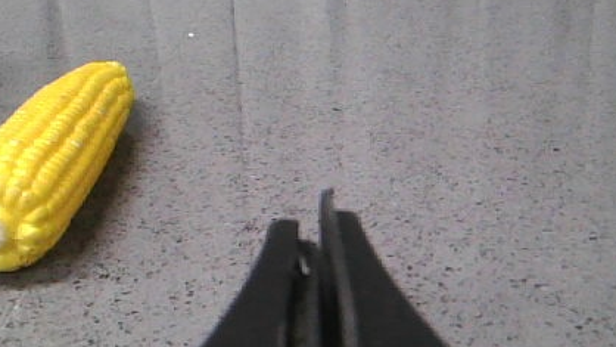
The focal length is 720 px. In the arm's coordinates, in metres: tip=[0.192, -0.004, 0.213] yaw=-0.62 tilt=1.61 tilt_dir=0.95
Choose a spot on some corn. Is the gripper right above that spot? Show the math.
Corn: pixel (9, 201)
Spot straight below the gripper: below the picture
Error right in the picture: about -0.119 m
Error up in the picture: about 0.143 m
Picture right, in the arm's axes = (cos(yaw), sin(yaw)) = (cos(-0.62), sin(-0.62)) = (0.814, -0.581)
Picture up, in the arm's axes = (-sin(yaw), cos(yaw)) = (0.581, 0.814)
Move = error right * picture right + error up * picture up = -0.119 * (0.814, -0.581) + 0.143 * (0.581, 0.814) = (-0.014, 0.186) m
Target = tip + move = (0.192, -0.004) + (-0.014, 0.186) = (0.178, 0.182) m
Distance to move = sqrt((-0.014)^2 + 0.186^2) = 0.187 m
Lined up (within 0.02 m)? 0.187 >= 0.02, so no
